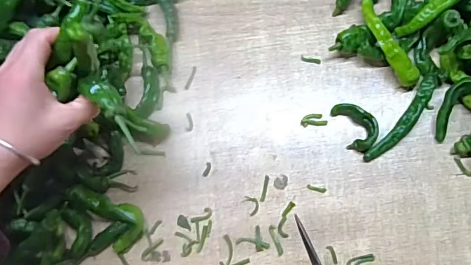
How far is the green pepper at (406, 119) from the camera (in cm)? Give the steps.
Edges: (436, 73), (369, 161)
Real size ≈ 13.9 cm
Size in the image = sqrt((436 - 369)^2 + (161 - 73)^2) = 111 px
Focal length ≈ 450 px
Depth = focal length * real size / size in the image = 450 * 13.9 / 111 = 56.4 cm
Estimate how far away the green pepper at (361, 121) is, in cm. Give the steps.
Edges: (341, 103), (366, 152)
Real size ≈ 6.9 cm
Size in the image = sqrt((366 - 341)^2 + (152 - 103)^2) = 55 px
Depth = focal length * real size / size in the image = 450 * 6.9 / 55 = 56.5 cm
